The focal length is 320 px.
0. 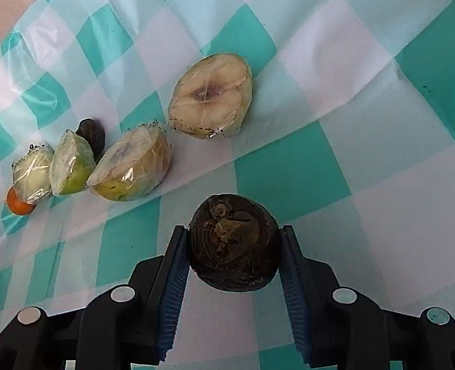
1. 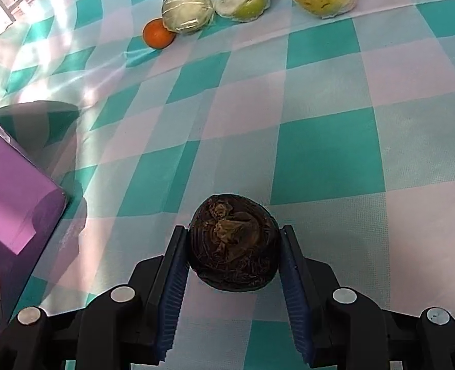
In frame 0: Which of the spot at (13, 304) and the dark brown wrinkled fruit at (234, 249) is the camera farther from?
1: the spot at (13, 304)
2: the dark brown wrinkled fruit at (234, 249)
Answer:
1
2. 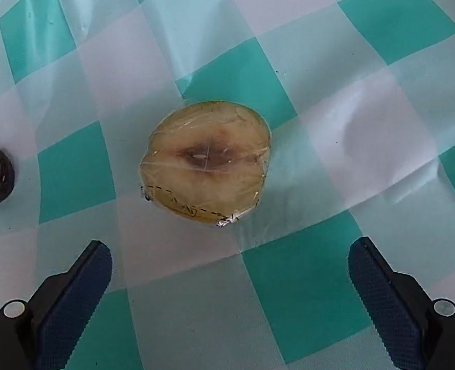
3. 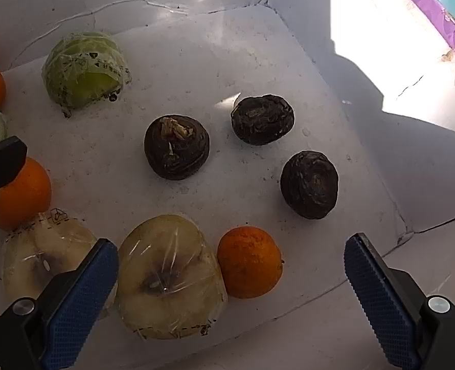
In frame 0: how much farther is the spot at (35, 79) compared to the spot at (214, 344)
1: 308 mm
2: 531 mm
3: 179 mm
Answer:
3
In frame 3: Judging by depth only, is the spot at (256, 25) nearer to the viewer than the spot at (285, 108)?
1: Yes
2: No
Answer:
2
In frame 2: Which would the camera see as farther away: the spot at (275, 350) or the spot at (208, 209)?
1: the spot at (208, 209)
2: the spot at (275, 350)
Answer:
1
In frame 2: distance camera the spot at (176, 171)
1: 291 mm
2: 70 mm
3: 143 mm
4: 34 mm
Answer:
3
